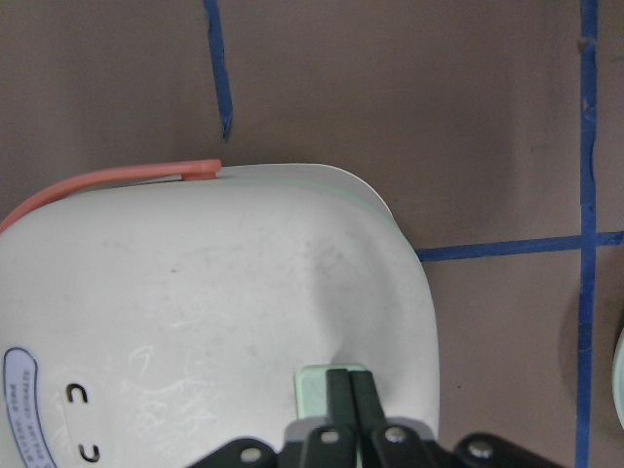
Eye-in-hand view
am i right that point <449, 314> is further from camera than the lid near <214, 311>
Yes
I need the actual distance from the button near <318, 391> to the lid near <214, 311>, not the on-screen one.
Somewhere around 2in.
is the button near <318, 391> closer than 3in to the camera
No
Ranking point <559, 384> and point <301, 253> by distance from the camera, which comes out farther?
I'd go with point <559, 384>.
